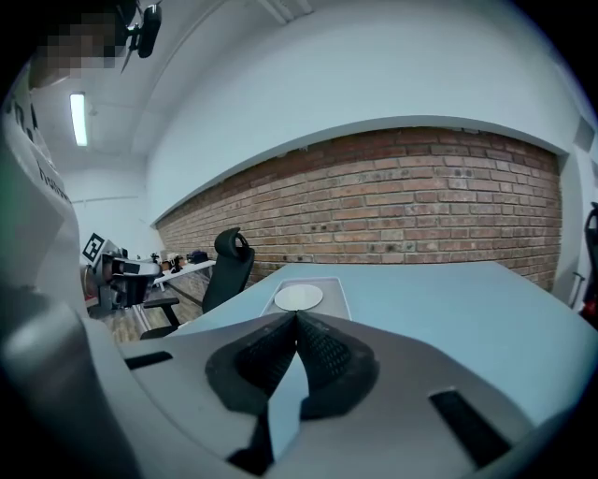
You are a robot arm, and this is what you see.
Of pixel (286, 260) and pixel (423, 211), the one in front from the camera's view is pixel (423, 211).
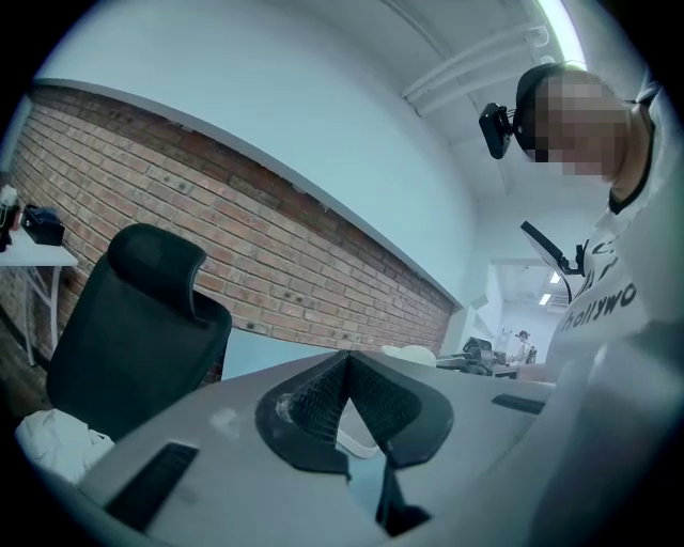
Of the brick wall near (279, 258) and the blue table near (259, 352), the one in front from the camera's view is the blue table.
